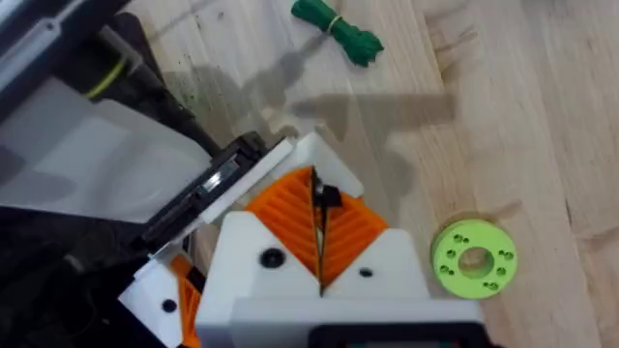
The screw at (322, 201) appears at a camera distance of 0.18 m.
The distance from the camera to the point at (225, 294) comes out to 0.12 m.
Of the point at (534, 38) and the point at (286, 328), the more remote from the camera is the point at (534, 38).
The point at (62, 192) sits 0.16 m from the camera.
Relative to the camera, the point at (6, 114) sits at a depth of 0.11 m.
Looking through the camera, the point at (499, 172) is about 0.38 m away.
